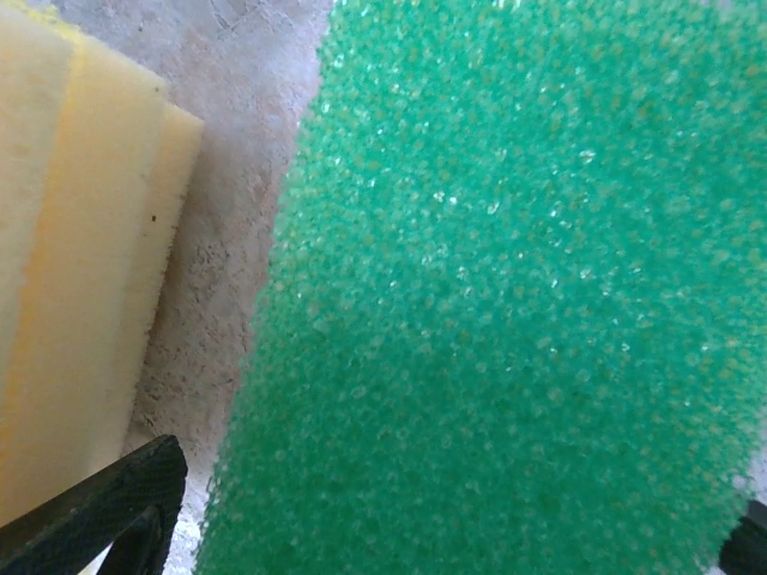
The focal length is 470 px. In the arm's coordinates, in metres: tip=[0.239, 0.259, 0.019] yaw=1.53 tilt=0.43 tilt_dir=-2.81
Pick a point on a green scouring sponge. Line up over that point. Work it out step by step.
Green scouring sponge: pixel (603, 132)
Spot straight below the gripper: (405, 440)
Error right in the image ≈ 0.040 m
Error up in the image ≈ 0.066 m
Image right, in the arm's axes = (cos(yaw), sin(yaw)) = (cos(1.53), sin(1.53)) = (0.041, 0.999)
Image up, in the arm's axes = (-sin(yaw), cos(yaw)) = (-0.999, 0.041)
Move = error right × image right + error up × image up = 0.040 × (0.041, 0.999) + 0.066 × (-0.999, 0.041) = (-0.064, 0.043) m
Goal = tip + move = (0.239, 0.259) + (-0.064, 0.043) = (0.175, 0.302) m
Length of the move = √((-0.064)² + 0.043²) = 0.077 m
Lined up to begin with (within 0.02 m)? 0.077 ≥ 0.02, so no
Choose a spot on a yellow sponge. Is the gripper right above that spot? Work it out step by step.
Yellow sponge: pixel (182, 128)
Spot straight below the gripper: (405, 440)
Error right in the image ≈ -0.049 m
Error up in the image ≈ 0.069 m
Image right, in the arm's axes = (cos(yaw), sin(yaw)) = (cos(1.53), sin(1.53)) = (0.041, 0.999)
Image up, in the arm's axes = (-sin(yaw), cos(yaw)) = (-0.999, 0.041)
Move = error right × image right + error up × image up = -0.049 × (0.041, 0.999) + 0.069 × (-0.999, 0.041) = (-0.071, -0.046) m
Goal = tip + move = (0.239, 0.259) + (-0.071, -0.046) = (0.168, 0.213) m
Length of the move = √((-0.071)² + (-0.046)²) = 0.085 m
Lined up (within 0.02 m)? 0.085 ≥ 0.02, so no
